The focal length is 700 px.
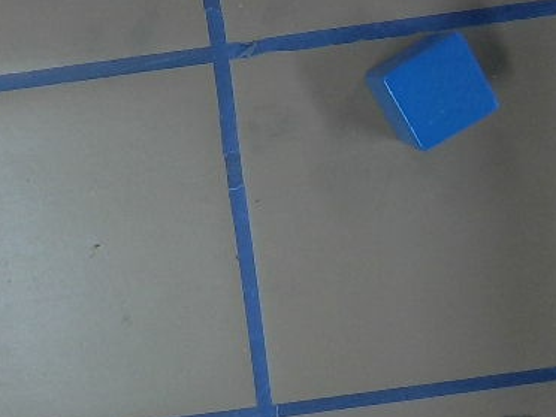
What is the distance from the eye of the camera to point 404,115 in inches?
15.10

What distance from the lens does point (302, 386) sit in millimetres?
469

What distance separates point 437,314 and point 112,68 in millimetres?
261

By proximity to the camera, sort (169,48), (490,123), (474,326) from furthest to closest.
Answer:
(474,326), (490,123), (169,48)

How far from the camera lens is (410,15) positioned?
42.2 centimetres

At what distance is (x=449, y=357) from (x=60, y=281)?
0.260 metres

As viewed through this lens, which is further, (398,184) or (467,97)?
(398,184)

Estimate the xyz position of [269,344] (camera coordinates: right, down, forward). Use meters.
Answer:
(-0.006, 0.089, 0.461)

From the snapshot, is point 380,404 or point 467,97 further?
point 380,404

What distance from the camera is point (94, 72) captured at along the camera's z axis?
414 mm

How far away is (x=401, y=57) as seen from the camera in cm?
40.4

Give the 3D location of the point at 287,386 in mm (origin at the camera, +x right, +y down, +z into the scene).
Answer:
(6, 118, 468)

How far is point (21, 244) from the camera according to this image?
0.433 metres

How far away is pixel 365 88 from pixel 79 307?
0.228 meters

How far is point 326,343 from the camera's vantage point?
0.464m

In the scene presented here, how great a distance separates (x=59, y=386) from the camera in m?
0.455

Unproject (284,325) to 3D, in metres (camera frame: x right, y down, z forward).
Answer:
(0.004, 0.076, 0.459)

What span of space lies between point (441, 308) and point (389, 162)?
4.11 inches

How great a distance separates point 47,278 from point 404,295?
0.231 meters

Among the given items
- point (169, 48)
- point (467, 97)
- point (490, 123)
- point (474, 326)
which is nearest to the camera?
point (467, 97)

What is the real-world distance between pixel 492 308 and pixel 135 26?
0.291 metres

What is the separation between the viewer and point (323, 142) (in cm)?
43.5

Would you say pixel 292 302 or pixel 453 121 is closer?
pixel 453 121
